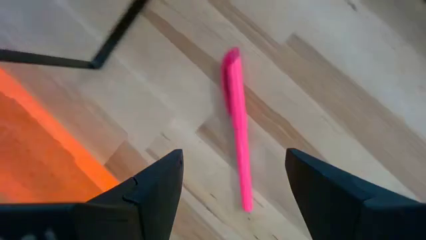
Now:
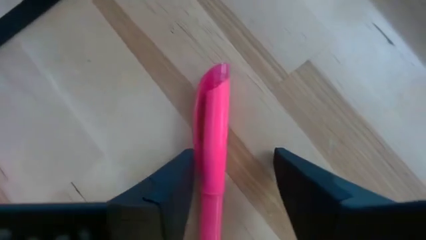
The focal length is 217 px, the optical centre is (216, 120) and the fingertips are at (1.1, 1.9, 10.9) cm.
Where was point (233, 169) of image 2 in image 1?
[252, 112]
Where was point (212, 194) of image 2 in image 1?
[240, 128]
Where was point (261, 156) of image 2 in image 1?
[269, 102]
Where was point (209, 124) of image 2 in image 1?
[232, 86]
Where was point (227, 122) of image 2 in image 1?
[243, 84]
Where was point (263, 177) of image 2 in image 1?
[272, 115]
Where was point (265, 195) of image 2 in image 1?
[275, 125]
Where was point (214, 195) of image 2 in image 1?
[242, 127]
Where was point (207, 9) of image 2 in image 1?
[221, 11]
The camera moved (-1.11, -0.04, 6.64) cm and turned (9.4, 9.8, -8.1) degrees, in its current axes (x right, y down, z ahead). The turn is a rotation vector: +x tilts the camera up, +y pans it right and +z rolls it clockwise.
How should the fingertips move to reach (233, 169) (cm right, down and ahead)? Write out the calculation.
Same point in image 1: (252, 112)
Lens distortion: small
Without the rotation = (252, 112) rotated by (-9.4, -9.8, 8.1) degrees = (213, 150)
Parallax in x = 213 - 233 = -20 px
Pixels from centre = 213 - 216 = -3 px
Depth = (focal length × move right - pixels from centre × move ahead) / parallax = (217 × (-1.11) - (-3) × 6.64) / (-20) = (-240.87 - (-19.92)) / (-20) = -220.95 / (-20) = 11.0 cm
Right of the camera = (x - centre x) × depth / focal length = (233 - 216) × 11.0 / 217 = 0.9 cm
Down from the camera = (y - centre y) × depth / focal length = (169 - 120) × 11.0 / 217 = 2.5 cm
From the fingertips = (right, down, depth) - fingertips = (0.9, 2.5, 11.0) - (1.1, 1.9, 10.9) = (-0.2, 0.6, 0.1) cm
Between the fingers? yes
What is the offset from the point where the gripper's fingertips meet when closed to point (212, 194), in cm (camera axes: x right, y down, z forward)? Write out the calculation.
Same point in image 1: (240, 128)
Lens distortion: small
Without the rotation = (240, 128) rotated by (-9.4, -9.8, 8.1) degrees = (199, 165)
Parallax in y = 165 - 194 = -29 px
Pixels from centre = 165 - 120 = 45 px
Depth = (focal length × move down - pixels from centre × move ahead) / parallax = (217 × (-0.04) - 45 × 6.64) / (-29) = (-8.68 - 298.8) / (-29) = -307.48 / (-29) = 10.6 cm
Right of the camera = (x - centre x) × depth / focal length = (212 - 216) × 10.6 / 217 = -0.2 cm
Down from the camera = (y - centre y) × depth / focal length = (194 - 120) × 10.6 / 217 = 3.6 cm
From the fingertips = (right, down, depth) - fingertips = (-0.2, 3.6, 10.6) - (1.1, 1.9, 10.9) = (-1.3, 1.7, -0.3) cm
Between the fingers? maybe
